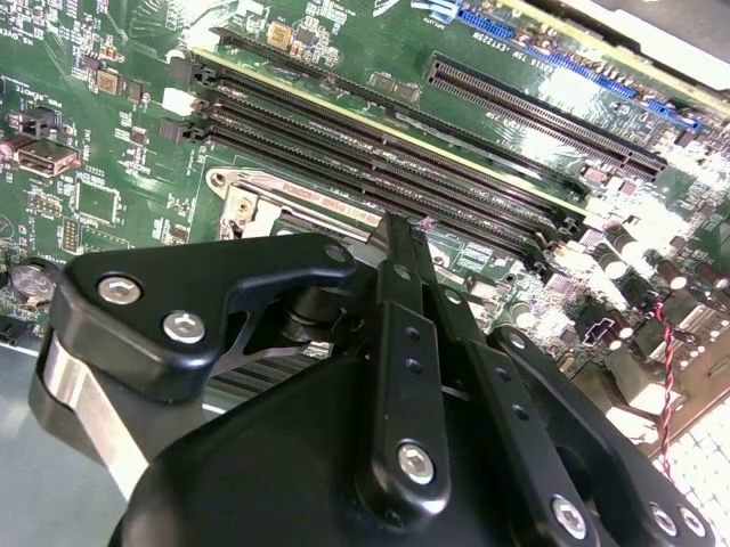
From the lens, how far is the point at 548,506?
6.4 cm

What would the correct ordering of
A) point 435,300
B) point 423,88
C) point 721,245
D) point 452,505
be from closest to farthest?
point 452,505, point 435,300, point 423,88, point 721,245

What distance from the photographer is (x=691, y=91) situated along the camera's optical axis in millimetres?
86

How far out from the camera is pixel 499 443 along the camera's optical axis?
7.6 centimetres

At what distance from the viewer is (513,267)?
0.189 m

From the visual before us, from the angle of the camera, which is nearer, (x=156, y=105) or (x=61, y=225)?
(x=156, y=105)

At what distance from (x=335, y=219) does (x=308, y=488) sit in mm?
129

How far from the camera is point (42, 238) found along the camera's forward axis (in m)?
0.194

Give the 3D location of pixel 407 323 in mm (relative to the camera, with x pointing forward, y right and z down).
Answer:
(94, 9, 11)

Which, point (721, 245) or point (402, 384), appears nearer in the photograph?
point (402, 384)

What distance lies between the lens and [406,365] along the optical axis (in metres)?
0.082

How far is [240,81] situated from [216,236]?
0.214ft

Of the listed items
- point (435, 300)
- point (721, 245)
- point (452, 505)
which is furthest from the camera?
point (721, 245)

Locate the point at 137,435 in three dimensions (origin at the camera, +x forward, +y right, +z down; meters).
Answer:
(0.064, -0.032, 0.024)

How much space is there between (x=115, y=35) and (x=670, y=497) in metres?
0.199

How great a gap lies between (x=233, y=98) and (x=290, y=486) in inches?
5.42

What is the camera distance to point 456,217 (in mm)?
177

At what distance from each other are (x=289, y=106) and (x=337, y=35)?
28 millimetres

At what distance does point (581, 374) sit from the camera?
0.215 meters

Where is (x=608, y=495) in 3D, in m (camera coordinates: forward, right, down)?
(0.086, 0.047, 0.043)

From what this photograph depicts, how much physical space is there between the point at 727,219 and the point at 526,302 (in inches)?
3.21

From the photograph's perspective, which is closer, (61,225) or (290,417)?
(290,417)

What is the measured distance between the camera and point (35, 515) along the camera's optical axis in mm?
168
